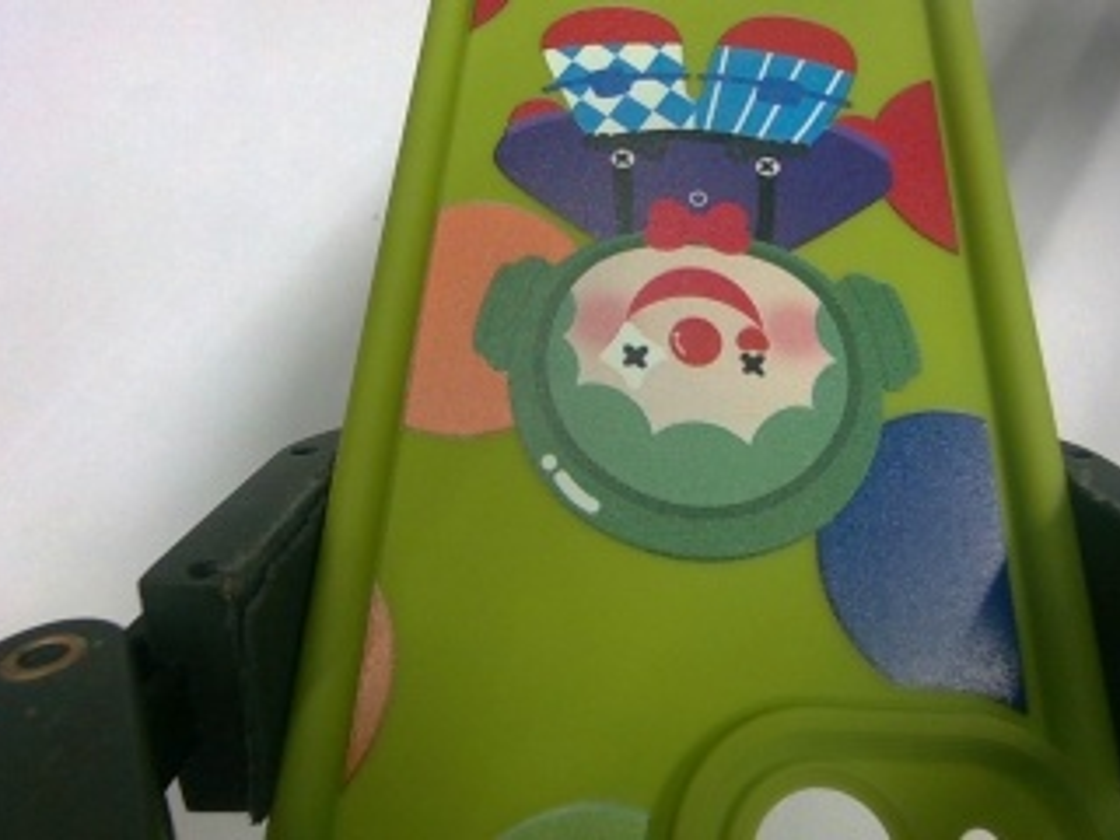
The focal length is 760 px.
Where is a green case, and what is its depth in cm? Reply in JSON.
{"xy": [698, 614], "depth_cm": 6.7}
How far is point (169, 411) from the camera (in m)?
0.166
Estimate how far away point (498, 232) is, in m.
0.082
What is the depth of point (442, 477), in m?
0.071
